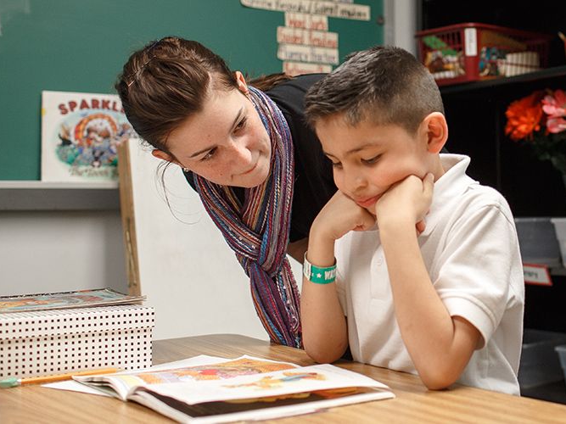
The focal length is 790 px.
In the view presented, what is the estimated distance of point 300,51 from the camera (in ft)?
9.18

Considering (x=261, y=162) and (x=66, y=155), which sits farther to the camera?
(x=66, y=155)

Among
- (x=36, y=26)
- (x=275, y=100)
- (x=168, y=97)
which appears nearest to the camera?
(x=168, y=97)

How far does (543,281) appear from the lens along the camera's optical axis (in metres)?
2.41

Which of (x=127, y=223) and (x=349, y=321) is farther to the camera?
(x=127, y=223)

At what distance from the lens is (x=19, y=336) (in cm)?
111

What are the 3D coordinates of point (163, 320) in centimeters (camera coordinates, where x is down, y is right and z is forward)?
(32, -35, 234)

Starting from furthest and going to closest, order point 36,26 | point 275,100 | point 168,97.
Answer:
1. point 36,26
2. point 275,100
3. point 168,97

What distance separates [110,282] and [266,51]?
0.96 m

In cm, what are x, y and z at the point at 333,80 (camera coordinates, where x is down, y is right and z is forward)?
(-18, 7, 110)

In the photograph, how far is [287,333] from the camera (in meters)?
1.43

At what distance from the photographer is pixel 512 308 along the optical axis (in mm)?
1061

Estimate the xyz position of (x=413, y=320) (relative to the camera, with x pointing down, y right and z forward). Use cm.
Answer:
(14, 16, 99)

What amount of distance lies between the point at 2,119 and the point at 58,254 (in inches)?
16.9

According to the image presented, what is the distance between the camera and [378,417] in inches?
33.3

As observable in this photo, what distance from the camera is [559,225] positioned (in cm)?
241

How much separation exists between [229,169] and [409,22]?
6.33 feet

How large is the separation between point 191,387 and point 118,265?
159 cm

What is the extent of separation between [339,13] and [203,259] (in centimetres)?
107

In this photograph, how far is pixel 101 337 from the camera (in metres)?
1.17

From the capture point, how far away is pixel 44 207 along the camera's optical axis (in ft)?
7.64

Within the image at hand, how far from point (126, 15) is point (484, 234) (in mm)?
1755

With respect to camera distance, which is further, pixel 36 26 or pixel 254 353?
pixel 36 26
